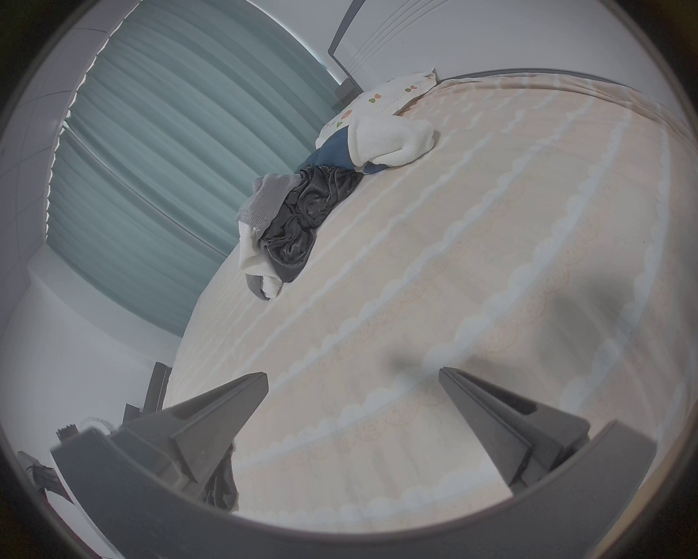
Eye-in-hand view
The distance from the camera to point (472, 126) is 22.4 centimetres.
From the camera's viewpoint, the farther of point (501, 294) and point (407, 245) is point (407, 245).
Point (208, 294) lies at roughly 100.6 centimetres from the camera.
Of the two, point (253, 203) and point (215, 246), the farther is point (215, 246).
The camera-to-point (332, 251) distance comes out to 28.6 centimetres.
